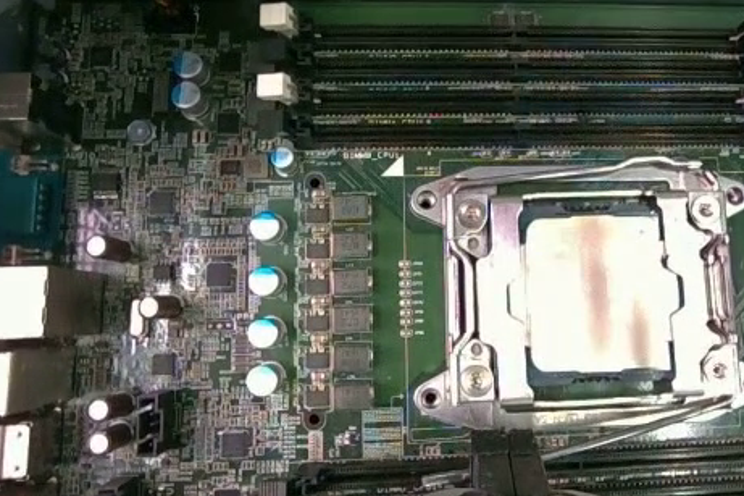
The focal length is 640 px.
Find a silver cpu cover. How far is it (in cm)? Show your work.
Position in the image: (588, 272)
Edge pixels: (445, 301), (730, 285)
Apparent span = √((730 - 445)² + (301 - 285)²) = 285 px
Real span ≈ 8.3 cm
Distance = focal length · real span / apparent span = 640 · 8.3 / 285 = 18.6 cm
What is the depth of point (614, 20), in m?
0.20
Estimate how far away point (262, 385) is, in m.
0.17
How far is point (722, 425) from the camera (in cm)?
18.4
